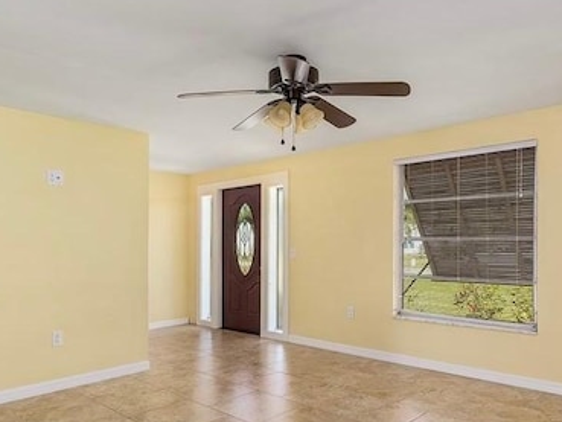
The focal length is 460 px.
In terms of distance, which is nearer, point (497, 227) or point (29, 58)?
point (29, 58)

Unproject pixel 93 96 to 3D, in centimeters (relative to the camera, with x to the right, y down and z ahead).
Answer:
(-136, -82, 343)

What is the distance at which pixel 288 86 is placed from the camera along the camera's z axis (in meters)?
2.54

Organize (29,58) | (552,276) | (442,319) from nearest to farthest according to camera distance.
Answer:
1. (29,58)
2. (552,276)
3. (442,319)

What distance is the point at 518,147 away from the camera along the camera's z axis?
3.86 m

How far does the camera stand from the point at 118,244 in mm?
4302

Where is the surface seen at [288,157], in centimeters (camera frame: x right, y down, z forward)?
(10, -65, 570)

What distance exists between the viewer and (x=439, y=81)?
312 cm

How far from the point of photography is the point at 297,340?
5.48m

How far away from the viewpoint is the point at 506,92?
3.31 metres

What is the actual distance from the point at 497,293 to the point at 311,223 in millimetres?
2204

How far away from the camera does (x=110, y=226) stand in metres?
4.26

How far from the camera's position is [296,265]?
558 cm

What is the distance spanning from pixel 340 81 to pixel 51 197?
2571 mm

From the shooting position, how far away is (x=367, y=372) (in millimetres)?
4175

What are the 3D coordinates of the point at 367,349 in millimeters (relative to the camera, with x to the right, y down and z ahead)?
(934, 1489, 4758)

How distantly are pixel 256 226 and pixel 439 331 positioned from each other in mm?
2792

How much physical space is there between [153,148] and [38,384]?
2639 mm

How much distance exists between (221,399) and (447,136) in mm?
3069

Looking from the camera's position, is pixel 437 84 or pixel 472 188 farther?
pixel 472 188

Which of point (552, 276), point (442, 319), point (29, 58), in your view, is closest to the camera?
point (29, 58)

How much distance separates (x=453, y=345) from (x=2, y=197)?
4.04 m

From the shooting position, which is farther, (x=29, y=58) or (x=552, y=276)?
(x=552, y=276)
